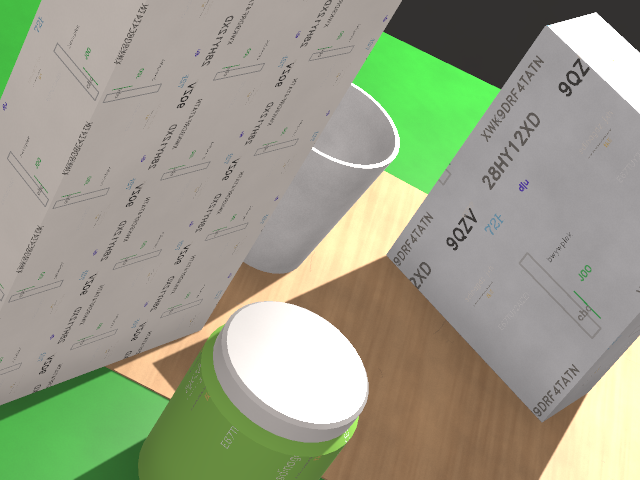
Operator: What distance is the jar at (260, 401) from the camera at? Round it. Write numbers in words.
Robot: seventy centimetres
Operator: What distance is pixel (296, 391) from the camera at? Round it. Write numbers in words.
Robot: seventy-two centimetres
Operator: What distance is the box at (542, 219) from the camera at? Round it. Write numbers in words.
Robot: ninety-three centimetres
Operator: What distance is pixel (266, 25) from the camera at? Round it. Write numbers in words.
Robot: sixty-six centimetres
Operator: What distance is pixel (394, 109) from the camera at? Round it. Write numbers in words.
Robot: one hundred sixteen centimetres
